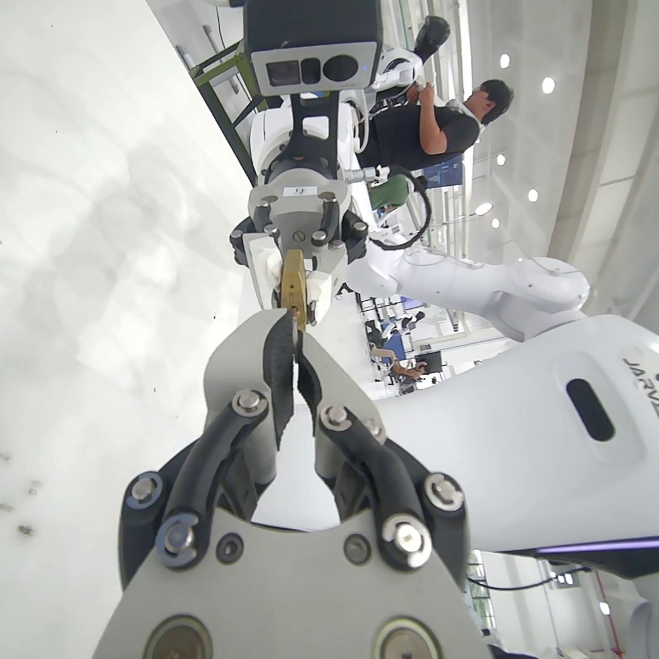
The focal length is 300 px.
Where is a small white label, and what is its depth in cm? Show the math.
Pixel: (308, 191)
Opposite edges: (283, 191), (317, 191)
Span in the image = 317 - 283 = 34 px
True span ≈ 2.4 cm
Distance from the camera = focal length * true span / span in the image = 300 * 2.4 / 34 = 21.2 cm
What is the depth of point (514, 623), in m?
3.865
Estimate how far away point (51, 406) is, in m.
0.194
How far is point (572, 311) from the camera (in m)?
0.435
